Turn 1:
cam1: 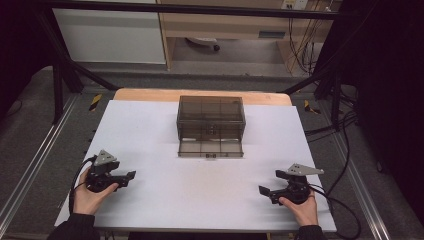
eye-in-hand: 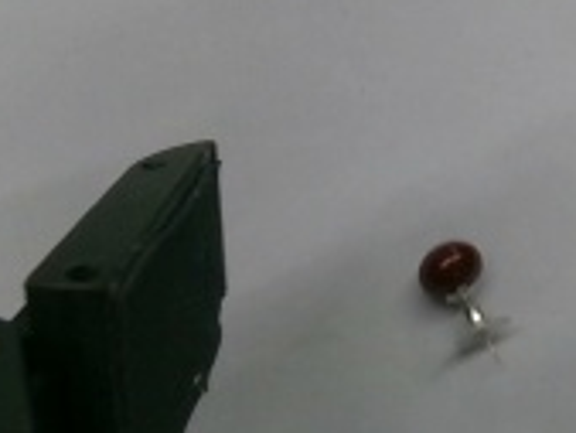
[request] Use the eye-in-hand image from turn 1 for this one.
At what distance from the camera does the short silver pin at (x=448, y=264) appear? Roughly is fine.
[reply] approx. 0.13 m
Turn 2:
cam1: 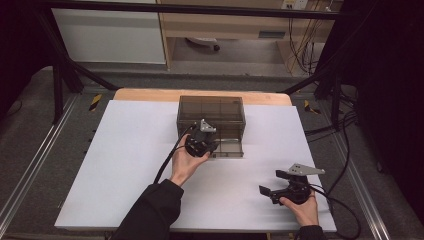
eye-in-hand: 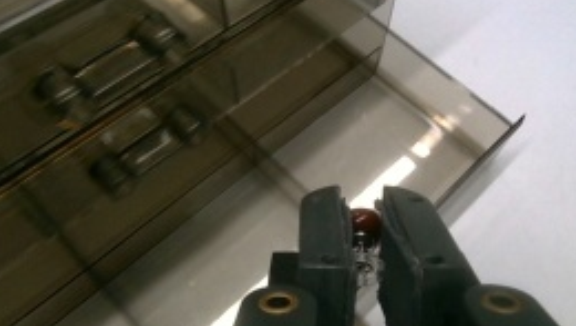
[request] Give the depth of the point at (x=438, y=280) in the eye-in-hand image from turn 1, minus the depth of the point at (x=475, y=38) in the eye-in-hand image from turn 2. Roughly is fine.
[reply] -0.11 m
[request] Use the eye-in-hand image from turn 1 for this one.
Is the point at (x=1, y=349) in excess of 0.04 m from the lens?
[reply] yes
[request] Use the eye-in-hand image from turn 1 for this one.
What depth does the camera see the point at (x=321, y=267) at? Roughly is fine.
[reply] approx. 0.14 m
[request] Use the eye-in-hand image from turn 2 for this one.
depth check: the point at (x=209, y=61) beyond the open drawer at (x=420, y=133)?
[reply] no
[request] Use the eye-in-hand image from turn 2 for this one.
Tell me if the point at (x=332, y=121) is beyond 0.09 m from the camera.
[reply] yes
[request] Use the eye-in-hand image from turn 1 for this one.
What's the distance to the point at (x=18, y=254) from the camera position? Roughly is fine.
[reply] approx. 0.15 m
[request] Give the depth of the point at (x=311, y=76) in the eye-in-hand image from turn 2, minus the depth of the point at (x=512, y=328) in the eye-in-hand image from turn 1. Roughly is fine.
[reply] 0.06 m
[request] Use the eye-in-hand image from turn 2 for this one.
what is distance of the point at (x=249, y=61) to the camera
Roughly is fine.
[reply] approx. 0.16 m
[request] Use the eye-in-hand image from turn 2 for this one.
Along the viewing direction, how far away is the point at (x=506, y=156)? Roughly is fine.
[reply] approx. 0.21 m
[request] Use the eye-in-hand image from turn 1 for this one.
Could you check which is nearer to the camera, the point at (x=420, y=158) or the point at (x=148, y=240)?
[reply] the point at (x=148, y=240)
